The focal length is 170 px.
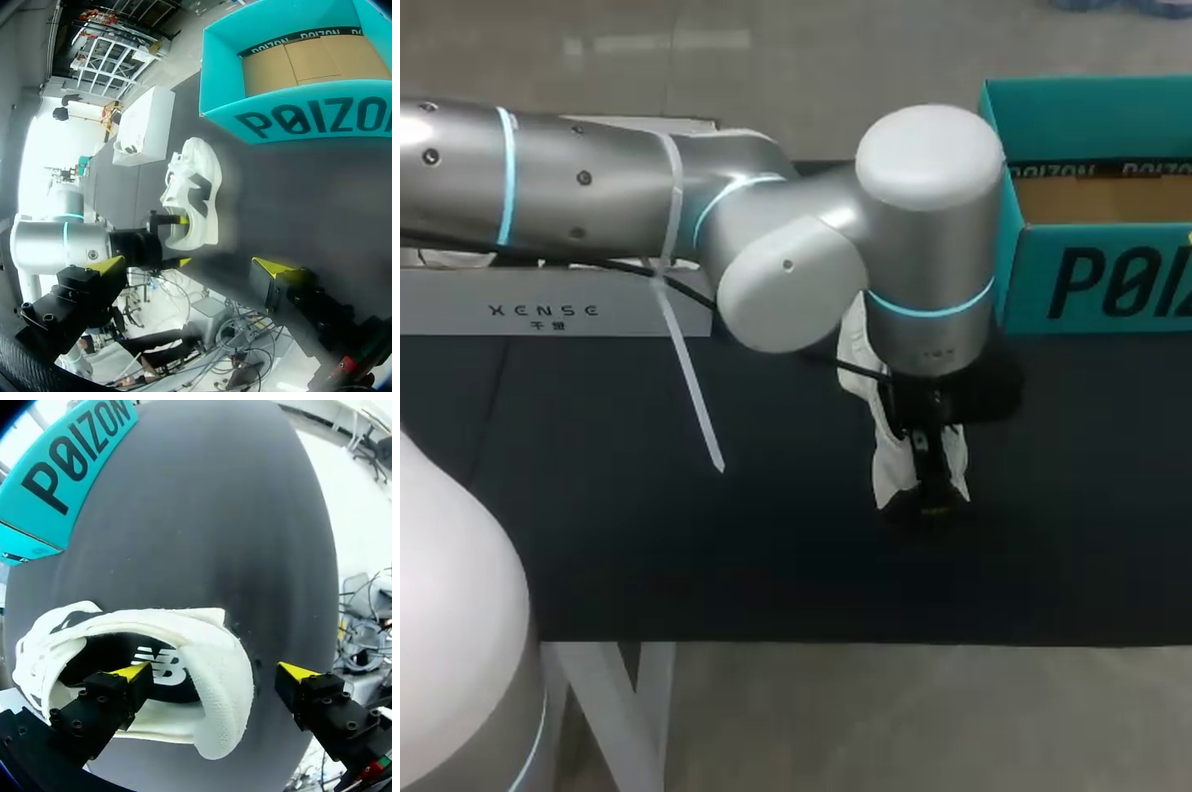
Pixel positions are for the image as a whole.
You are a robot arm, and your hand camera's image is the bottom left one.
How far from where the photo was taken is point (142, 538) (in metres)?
0.185

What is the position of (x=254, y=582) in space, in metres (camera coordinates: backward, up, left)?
(-0.163, 0.014, -0.057)

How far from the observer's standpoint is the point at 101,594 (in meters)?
0.184

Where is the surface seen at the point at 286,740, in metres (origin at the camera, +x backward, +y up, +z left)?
(-0.133, -0.180, -0.105)

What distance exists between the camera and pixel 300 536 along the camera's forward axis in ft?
0.530

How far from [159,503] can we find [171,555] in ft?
0.249

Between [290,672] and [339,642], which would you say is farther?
[339,642]

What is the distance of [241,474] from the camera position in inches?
7.14

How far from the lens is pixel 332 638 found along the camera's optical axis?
14.3cm

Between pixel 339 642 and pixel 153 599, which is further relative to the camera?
pixel 339 642

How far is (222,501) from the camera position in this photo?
0.178 metres

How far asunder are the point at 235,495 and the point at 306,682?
20.0cm

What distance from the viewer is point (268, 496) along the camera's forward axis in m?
0.173

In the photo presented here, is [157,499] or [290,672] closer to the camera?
[290,672]

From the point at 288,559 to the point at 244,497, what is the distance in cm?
9.1

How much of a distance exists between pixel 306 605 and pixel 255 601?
0.057 m

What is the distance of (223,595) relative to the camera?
6.50 inches
